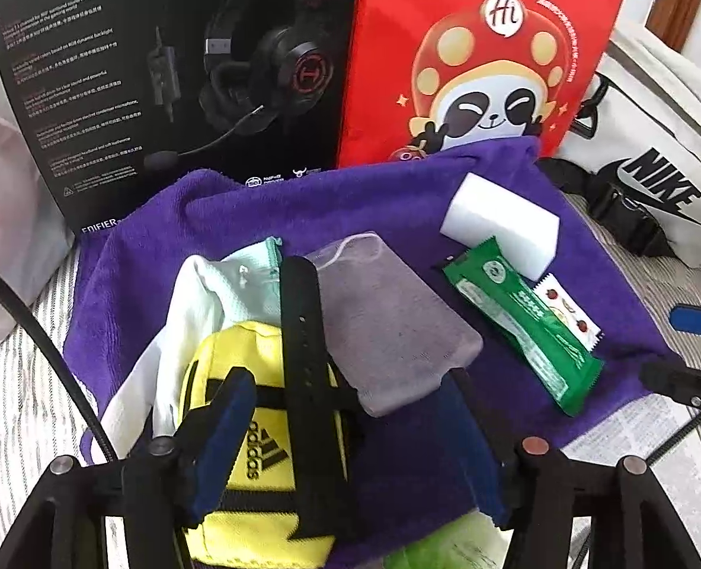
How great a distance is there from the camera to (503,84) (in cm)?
22.3

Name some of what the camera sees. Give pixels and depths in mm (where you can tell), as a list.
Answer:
- red panda bag (485, 36): 190 mm
- black strap (304, 344): 162 mm
- black headset box (165, 48): 143 mm
- purple towel (247, 219): 219 mm
- grey mesh bag (390, 320)
- yellow pouch (247, 439)

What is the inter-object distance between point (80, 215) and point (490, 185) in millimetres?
299

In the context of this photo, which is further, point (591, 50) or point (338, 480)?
point (591, 50)

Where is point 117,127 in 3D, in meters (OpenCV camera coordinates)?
(-0.136, -0.091, 0.166)

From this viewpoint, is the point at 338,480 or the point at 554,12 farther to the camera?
the point at 554,12

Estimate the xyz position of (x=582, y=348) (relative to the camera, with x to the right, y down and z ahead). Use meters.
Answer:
(0.156, 0.044, 0.207)

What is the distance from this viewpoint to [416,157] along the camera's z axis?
0.262 meters

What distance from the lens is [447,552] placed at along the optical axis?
123 mm

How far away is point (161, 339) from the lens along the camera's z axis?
6.96 inches

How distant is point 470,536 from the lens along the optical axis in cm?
12.6

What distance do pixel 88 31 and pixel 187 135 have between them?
0.308ft

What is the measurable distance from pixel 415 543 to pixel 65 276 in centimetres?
27.7

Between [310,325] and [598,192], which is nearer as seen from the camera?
[310,325]

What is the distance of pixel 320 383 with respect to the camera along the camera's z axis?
0.503ft

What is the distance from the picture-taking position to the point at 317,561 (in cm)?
10.7

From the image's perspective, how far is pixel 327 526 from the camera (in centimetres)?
11.6

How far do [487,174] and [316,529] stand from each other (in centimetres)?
26.6
